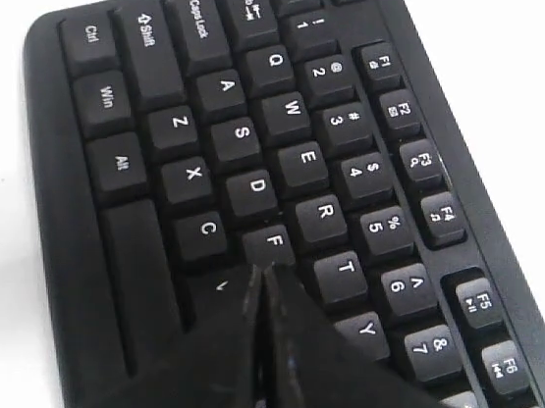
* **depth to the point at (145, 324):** 144 mm
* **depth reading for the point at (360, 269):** 152 mm
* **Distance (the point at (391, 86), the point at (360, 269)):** 66 mm
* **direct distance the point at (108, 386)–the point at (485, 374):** 110 mm
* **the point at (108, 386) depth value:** 142 mm
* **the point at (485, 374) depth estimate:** 146 mm
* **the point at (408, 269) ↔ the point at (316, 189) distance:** 38 mm
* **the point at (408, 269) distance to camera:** 153 mm
